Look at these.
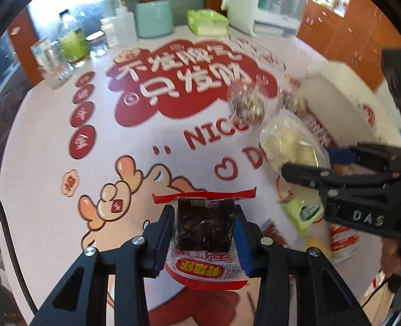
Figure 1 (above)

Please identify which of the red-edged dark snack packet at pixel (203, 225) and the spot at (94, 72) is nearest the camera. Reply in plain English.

The red-edged dark snack packet at pixel (203, 225), it seems.

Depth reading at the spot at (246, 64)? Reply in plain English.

Somewhere near 30.5 centimeters.

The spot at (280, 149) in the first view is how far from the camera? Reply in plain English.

The camera is 13.4 centimeters from the spot at (280, 149) in the first view.

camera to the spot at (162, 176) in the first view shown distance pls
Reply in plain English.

The spot at (162, 176) in the first view shown sits about 18.5 centimeters away.

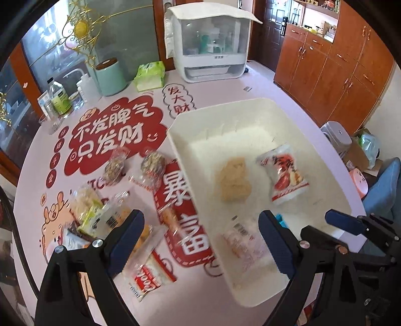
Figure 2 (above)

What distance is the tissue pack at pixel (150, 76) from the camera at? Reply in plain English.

Roughly 42.1 centimeters.

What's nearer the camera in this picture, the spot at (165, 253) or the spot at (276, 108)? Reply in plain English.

The closer one is the spot at (165, 253).

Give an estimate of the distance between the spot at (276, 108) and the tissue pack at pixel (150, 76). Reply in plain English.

Roughly 39.6 centimeters in a straight line.

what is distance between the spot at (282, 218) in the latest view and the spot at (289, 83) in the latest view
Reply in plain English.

approx 202.3 centimeters

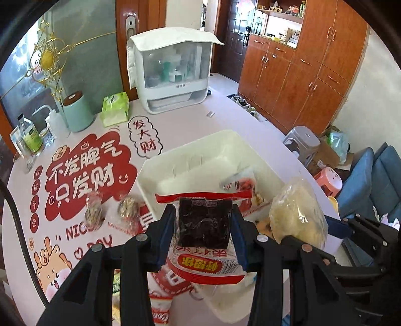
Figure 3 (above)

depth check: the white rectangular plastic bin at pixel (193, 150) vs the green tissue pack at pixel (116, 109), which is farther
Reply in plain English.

That would be the green tissue pack.

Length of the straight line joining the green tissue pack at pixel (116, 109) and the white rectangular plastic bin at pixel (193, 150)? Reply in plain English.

31.8 centimeters

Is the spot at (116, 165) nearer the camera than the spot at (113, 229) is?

No.

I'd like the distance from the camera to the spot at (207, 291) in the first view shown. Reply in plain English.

Looks like 13.2 centimeters.

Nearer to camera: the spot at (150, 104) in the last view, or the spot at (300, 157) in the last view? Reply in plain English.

Closer: the spot at (150, 104) in the last view

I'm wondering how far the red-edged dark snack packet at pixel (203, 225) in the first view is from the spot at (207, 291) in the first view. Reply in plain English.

That's roughly 9.4 centimeters.

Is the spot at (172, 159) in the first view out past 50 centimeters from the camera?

No.

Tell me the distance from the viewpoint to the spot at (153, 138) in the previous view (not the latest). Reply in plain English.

Maybe 34.4 centimeters.

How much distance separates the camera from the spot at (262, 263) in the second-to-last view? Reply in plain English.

Somewhere near 20.0 centimeters.

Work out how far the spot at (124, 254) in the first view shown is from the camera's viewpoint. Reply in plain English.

Around 6.4 centimeters.

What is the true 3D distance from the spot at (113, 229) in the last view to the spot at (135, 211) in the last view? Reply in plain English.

Around 7.1 centimeters, point to point.

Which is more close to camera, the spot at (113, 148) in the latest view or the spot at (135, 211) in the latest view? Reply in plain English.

Looks like the spot at (135, 211) in the latest view.

